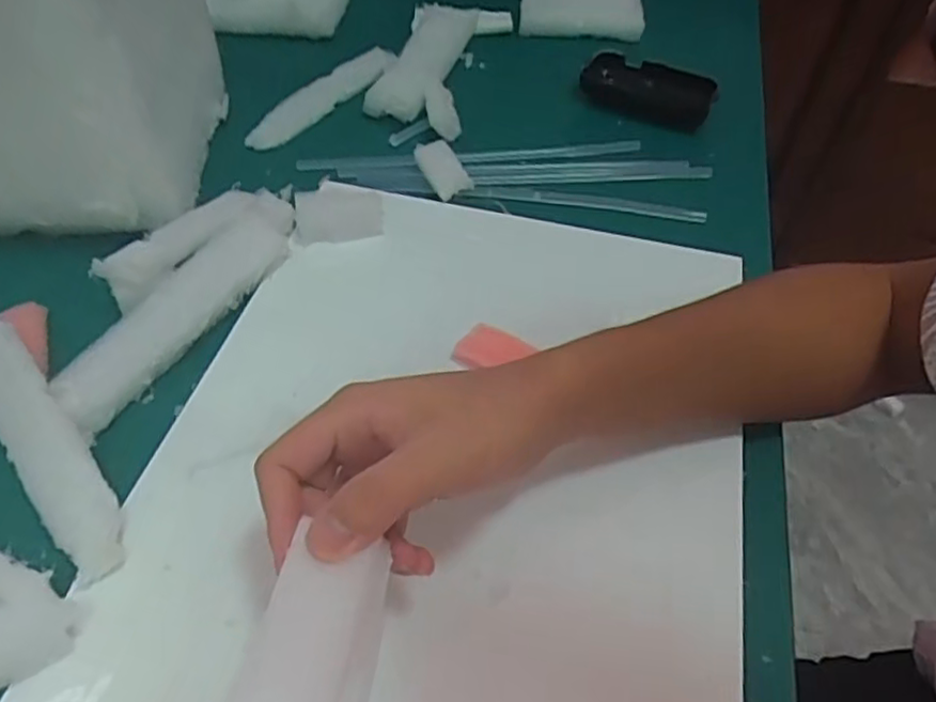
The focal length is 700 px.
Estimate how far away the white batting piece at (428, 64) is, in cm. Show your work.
Opposite edges: (363, 111), (509, 13)
Physical size: about 15.8 cm
Size in the image = sqrt((509 - 363)^2 + (111 - 13)^2) = 176 px
Distance = focal length * physical size / size in the image = 700 * 15.8 / 176 = 62.8 cm
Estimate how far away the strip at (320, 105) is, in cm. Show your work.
Opposite edges: (246, 147), (388, 51)
Physical size: about 14.5 cm
Size in the image = sqrt((388 - 246)^2 + (147 - 51)^2) = 171 px
Distance = focal length * physical size / size in the image = 700 * 14.5 / 171 = 59.4 cm
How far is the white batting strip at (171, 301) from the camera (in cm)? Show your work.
Opposite edges: (283, 202), (70, 419)
Physical size: about 18.6 cm
Size in the image = sqrt((283 - 70)^2 + (419 - 202)^2) = 304 px
Distance = focal length * physical size / size in the image = 700 * 18.6 / 304 = 42.8 cm
